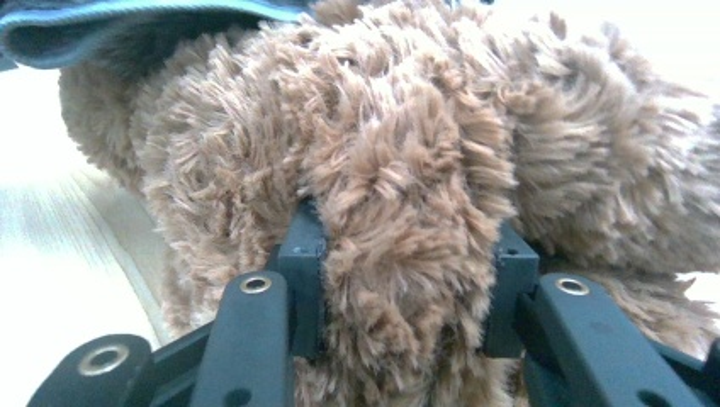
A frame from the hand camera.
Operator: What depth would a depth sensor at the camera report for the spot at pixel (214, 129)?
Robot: Approx. 9.2 cm.
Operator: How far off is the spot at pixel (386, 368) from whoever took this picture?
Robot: Approx. 7.4 cm.
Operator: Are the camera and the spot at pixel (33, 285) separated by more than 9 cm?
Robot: Yep.
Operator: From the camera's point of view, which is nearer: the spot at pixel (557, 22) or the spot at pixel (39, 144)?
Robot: The spot at pixel (557, 22).
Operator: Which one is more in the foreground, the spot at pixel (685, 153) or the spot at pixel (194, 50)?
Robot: The spot at pixel (685, 153).
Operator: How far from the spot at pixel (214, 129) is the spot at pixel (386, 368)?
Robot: Approx. 6.9 cm.
